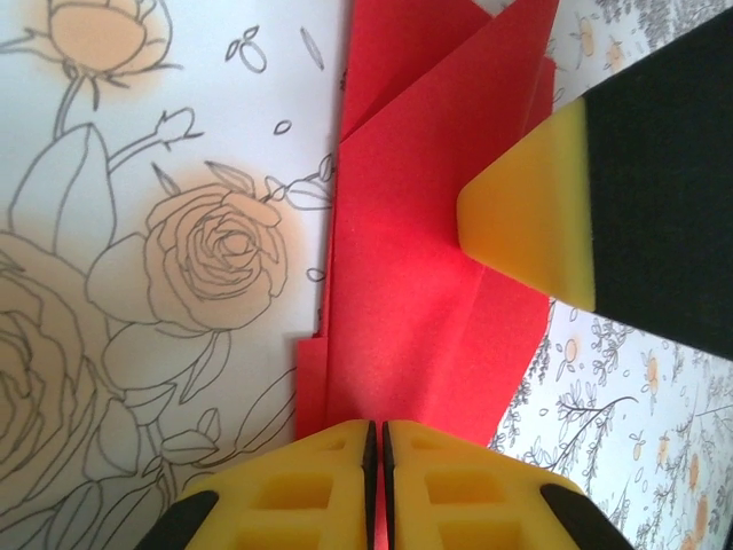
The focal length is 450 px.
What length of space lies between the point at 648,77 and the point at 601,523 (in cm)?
6.3

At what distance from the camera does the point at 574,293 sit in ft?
0.247

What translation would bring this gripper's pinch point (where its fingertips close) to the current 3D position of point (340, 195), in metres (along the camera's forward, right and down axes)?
(0.001, -0.008, -0.051)

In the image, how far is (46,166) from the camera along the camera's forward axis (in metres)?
0.063

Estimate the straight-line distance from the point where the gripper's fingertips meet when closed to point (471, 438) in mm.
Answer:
43

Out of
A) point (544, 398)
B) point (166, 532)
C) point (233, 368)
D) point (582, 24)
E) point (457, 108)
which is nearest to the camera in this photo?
point (166, 532)

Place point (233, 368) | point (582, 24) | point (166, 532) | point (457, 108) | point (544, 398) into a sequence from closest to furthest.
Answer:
point (166, 532) < point (233, 368) < point (457, 108) < point (544, 398) < point (582, 24)

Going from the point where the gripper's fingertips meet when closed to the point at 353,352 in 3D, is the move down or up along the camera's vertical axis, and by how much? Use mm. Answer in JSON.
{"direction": "up", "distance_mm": 18}

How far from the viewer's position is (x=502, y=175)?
0.294ft

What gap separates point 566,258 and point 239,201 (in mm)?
59

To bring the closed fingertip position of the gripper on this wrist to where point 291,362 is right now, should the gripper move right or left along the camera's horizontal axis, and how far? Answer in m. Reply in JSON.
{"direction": "left", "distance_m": 0.017}

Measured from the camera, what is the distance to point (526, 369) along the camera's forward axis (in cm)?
13.8

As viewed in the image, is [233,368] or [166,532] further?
[233,368]

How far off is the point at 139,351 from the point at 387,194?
0.059 m

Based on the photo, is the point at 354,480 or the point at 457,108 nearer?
the point at 354,480

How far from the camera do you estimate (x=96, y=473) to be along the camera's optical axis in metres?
0.066

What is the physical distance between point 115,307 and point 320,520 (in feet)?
0.144

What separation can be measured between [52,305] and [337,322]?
0.164ft

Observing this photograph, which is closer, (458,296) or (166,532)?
(166,532)

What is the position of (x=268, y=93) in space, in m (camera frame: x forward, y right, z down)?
(0.086, -0.020, -0.035)

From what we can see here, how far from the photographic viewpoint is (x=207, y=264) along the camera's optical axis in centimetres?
7.8

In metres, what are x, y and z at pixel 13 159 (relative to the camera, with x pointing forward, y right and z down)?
(0.060, -0.049, -0.016)

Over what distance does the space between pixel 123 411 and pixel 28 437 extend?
0.039 feet

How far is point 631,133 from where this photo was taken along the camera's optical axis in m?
0.068

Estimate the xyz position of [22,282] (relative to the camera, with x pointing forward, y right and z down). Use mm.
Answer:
(61, -48, 1)

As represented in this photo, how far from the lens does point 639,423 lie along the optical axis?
0.709ft

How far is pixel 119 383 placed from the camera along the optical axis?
69 millimetres
